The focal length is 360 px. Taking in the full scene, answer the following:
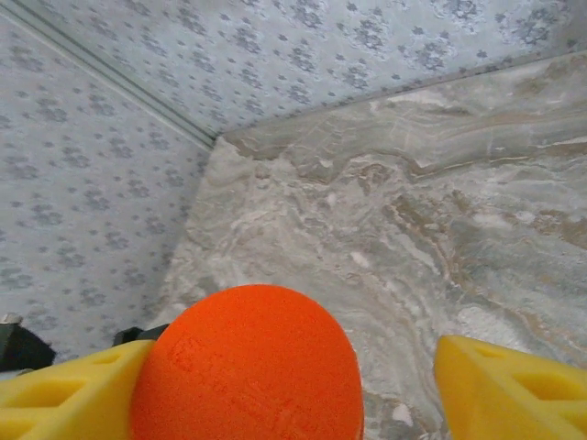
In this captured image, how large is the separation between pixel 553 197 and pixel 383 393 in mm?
263

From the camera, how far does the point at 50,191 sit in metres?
0.634

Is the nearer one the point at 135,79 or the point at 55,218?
the point at 55,218

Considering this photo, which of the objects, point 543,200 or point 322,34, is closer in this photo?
point 543,200

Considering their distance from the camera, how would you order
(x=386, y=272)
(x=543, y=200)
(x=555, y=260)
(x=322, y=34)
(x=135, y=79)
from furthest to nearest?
(x=135, y=79), (x=322, y=34), (x=386, y=272), (x=543, y=200), (x=555, y=260)

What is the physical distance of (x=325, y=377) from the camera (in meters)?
0.077

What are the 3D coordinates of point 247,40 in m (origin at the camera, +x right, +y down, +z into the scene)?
(-0.072, -0.272, 0.539)

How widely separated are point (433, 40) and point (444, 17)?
0.114 feet

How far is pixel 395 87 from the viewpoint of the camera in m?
0.545

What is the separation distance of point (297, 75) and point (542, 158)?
373 mm

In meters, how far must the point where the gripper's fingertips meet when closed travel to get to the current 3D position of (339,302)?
0.372

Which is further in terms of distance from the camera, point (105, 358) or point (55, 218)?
point (55, 218)

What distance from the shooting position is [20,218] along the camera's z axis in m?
0.602

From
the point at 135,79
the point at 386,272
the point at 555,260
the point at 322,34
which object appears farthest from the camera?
the point at 135,79

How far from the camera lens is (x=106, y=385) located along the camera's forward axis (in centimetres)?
6.9

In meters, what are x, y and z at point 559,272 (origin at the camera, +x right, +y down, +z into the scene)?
(0.241, 0.048, 0.324)

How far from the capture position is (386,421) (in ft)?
1.199

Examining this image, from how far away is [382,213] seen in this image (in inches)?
18.37

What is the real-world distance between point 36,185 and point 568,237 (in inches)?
30.13

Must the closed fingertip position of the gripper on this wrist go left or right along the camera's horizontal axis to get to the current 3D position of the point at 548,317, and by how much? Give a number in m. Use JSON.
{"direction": "right", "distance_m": 0.225}

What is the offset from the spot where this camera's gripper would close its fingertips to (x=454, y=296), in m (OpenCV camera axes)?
(0.165, 0.044, 0.278)

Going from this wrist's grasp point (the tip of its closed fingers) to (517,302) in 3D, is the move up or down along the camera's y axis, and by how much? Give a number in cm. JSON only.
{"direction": "down", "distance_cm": 4.3}

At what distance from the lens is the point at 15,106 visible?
0.594 meters

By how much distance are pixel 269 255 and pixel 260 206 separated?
0.100 m

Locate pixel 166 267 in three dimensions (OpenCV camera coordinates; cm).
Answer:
(-28.7, 10.5, 80.1)

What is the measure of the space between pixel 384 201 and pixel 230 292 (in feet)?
1.341

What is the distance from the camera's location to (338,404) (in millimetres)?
74
